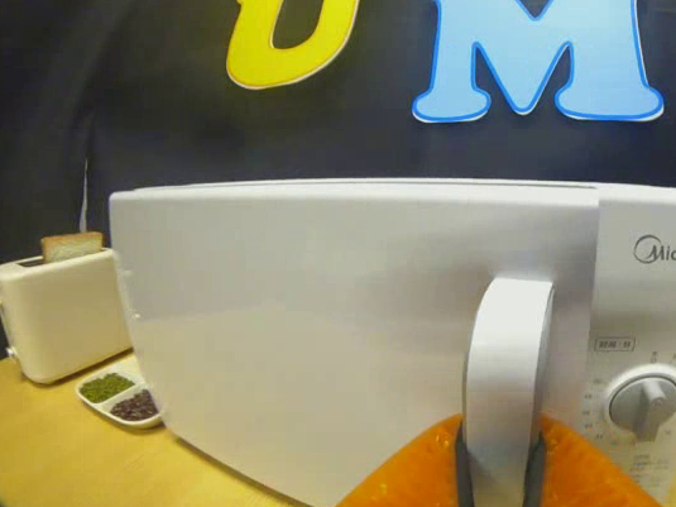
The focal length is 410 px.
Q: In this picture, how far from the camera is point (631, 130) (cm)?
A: 39.1 centimetres
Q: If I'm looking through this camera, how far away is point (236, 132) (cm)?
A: 66.8 centimetres
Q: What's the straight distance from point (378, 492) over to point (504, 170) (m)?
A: 0.474 metres
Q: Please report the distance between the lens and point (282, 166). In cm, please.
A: 63.2 centimetres
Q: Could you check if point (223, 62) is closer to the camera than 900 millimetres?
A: yep
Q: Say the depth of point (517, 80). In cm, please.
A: 44.9 centimetres
